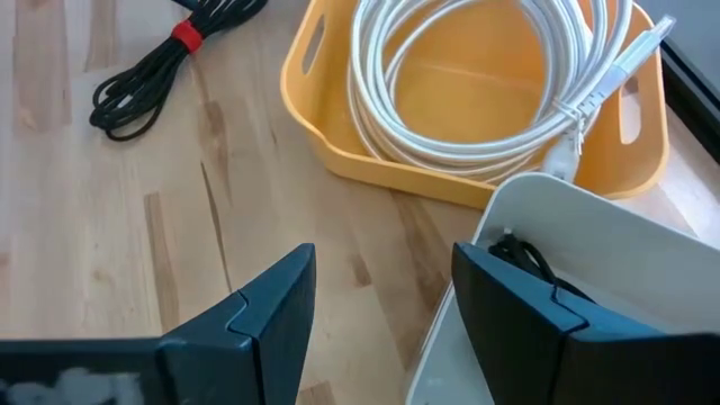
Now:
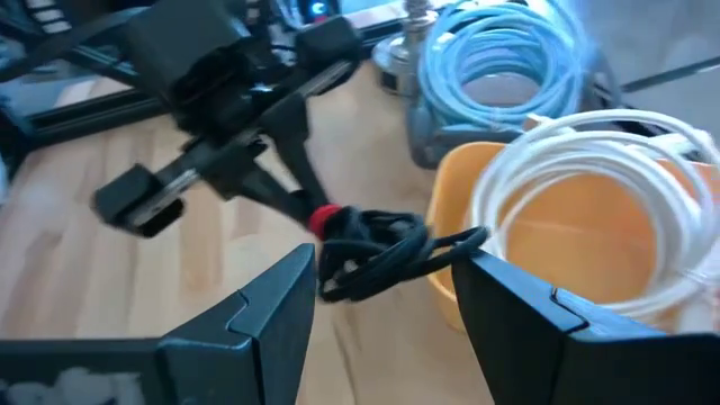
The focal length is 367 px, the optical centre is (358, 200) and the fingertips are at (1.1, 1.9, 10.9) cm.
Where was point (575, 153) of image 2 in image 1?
out of view
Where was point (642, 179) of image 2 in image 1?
[545, 0]
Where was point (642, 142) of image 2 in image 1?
out of view
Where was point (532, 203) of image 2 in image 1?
[428, 34]
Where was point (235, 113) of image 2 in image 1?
out of view
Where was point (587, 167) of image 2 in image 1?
out of view
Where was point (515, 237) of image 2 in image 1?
[406, 82]
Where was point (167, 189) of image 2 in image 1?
out of view
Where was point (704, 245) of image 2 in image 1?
[587, 76]
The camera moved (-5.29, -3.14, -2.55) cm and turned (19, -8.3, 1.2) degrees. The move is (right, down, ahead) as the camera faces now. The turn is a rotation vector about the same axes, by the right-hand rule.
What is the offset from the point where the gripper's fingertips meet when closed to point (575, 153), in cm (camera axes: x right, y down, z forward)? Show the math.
Same point in image 1: out of view, so can't triangulate
Depth: about 25.4 cm
Right of the camera: about 15.2 cm
Down from the camera: about -3.3 cm
From the fingertips = (right, down, depth) - fingertips = (15.2, -3.3, 25.4) - (1.1, 1.9, 10.9) = (14.1, -5.2, 14.5) cm
If I closed now, would that point be between the fingertips? no
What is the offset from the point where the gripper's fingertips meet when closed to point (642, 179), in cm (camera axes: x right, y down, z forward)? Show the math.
Same point in image 1: (545, 0)
Lens distortion: small
Without the rotation = (545, 0) rotated by (-19, 8.3, -1.2) degrees = (587, 124)
Shift in x = 587 - 642 = -55 px
Pixels from centre = 587 - 358 = 229 px
Depth = (focal length * move right - pixels from centre * move ahead) / shift = (367 * (-5.29) - 229 * (-2.55)) / (-55) = (-1941.43 - (-583.95)) / (-55) = -1357.48 / (-55) = 24.7 cm
Right of the camera: about 19.4 cm
Down from the camera: about -1.5 cm
From the fingertips = (right, down, depth) - fingertips = (19.4, -1.5, 24.7) - (1.1, 1.9, 10.9) = (18.3, -3.4, 13.8) cm
If I closed now, would that point be between the fingertips? no
